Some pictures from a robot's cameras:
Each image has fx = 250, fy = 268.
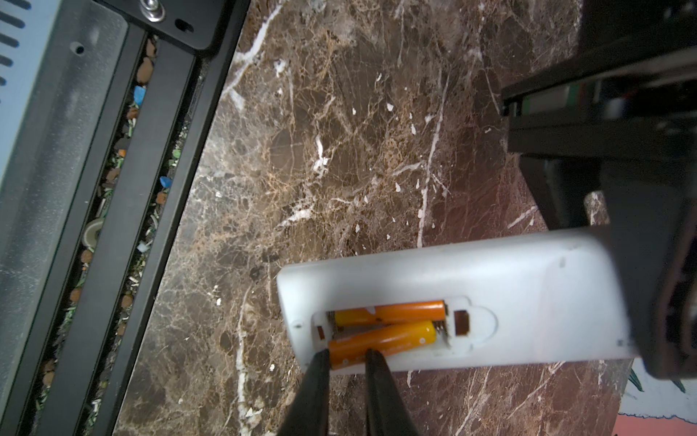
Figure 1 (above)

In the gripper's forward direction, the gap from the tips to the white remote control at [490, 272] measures 0.008 m.
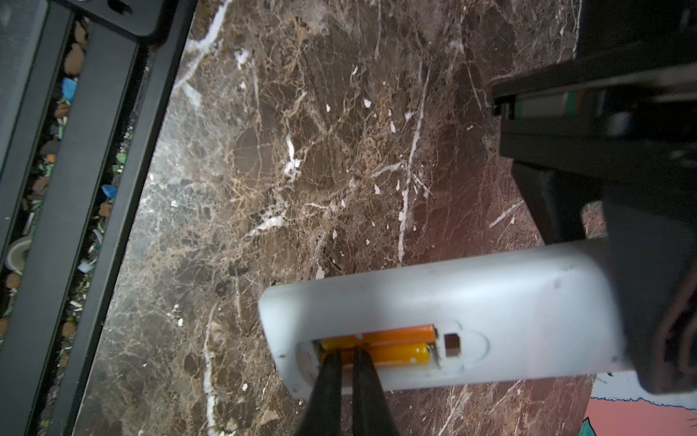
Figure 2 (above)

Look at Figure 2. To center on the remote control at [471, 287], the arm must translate right.
